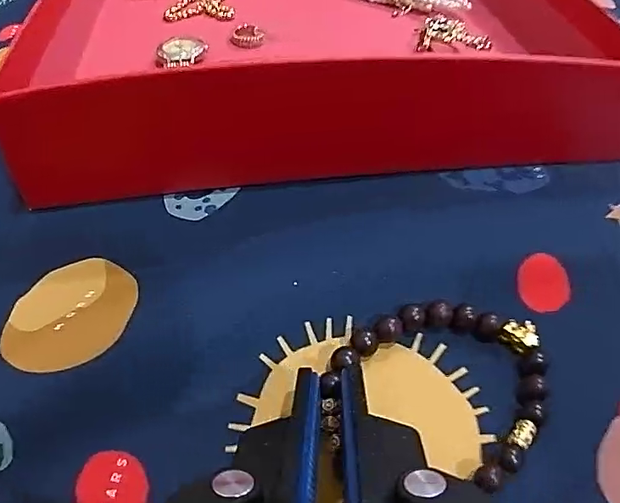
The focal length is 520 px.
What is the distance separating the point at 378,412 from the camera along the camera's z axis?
5.12 inches

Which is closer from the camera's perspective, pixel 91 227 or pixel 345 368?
pixel 345 368

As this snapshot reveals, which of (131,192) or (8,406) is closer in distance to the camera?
(8,406)

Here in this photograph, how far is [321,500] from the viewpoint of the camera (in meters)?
0.114

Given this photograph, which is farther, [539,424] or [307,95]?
[307,95]

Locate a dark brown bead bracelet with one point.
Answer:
[465, 320]

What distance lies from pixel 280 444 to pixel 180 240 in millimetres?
86

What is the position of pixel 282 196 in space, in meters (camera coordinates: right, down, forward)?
(-0.009, -0.019, 0.174)

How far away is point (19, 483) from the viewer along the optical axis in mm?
108

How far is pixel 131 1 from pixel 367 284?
9.07 inches

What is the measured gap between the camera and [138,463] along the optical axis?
0.117 metres

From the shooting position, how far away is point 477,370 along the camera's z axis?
0.138 metres

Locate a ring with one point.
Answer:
(248, 35)

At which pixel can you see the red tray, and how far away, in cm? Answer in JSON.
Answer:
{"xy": [329, 119], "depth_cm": 15.7}

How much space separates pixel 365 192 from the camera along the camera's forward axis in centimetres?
17.5

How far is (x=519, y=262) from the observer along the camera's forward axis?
0.526 feet

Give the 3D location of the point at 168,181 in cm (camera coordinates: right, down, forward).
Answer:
(-4.7, -2.3, 16.7)

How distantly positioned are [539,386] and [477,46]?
186 millimetres

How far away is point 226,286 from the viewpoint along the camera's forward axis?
0.150 metres
